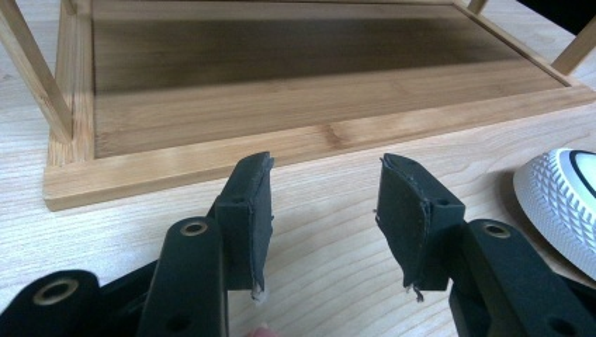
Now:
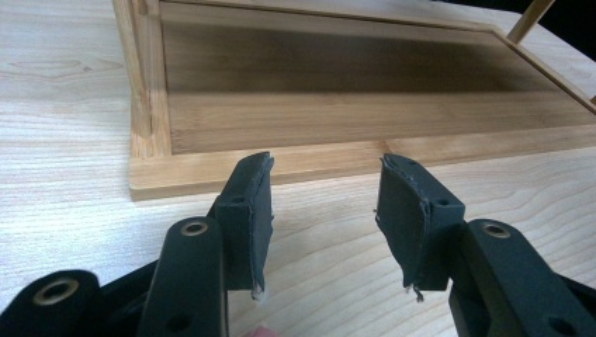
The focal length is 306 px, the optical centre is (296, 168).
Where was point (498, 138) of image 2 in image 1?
[451, 111]
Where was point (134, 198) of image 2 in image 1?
[52, 208]
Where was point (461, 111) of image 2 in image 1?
[416, 87]
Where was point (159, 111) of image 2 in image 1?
[83, 115]
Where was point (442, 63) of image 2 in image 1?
[397, 40]
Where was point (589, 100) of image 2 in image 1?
[550, 65]
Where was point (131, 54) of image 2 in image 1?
[16, 54]
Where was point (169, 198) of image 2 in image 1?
[92, 205]
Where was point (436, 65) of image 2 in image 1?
[391, 42]
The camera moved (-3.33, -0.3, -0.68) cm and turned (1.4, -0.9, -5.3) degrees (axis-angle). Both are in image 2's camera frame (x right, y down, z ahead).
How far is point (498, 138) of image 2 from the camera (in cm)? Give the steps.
In image 1: (451, 111)
Lens distortion: small
Without the rotation = (451, 111) rotated by (-1.4, 0.9, 5.3) degrees = (461, 133)
Parallax in x = 461 - 498 = -37 px
Pixels from centre = 461 - 296 = 165 px
Depth = (focal length × move right - pixels from centre × move ahead) / parallax = (306 × (-3.33) - 165 × (-0.68)) / (-37) = (-1018.98 - (-112.2)) / (-37) = -906.78 / (-37) = 24.5 cm
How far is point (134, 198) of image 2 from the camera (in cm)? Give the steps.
In image 1: (52, 208)
Lens distortion: small
Without the rotation = (52, 208) rotated by (-1.4, 0.9, 5.3) degrees = (56, 193)
Parallax in x = 56 - 134 = -78 px
Pixels from centre = 56 - 296 = -240 px
Depth = (focal length × move right - pixels from centre × move ahead) / parallax = (306 × (-3.33) - (-240) × (-0.68)) / (-78) = (-1018.98 - 163.2) / (-78) = -1182.18 / (-78) = 15.2 cm
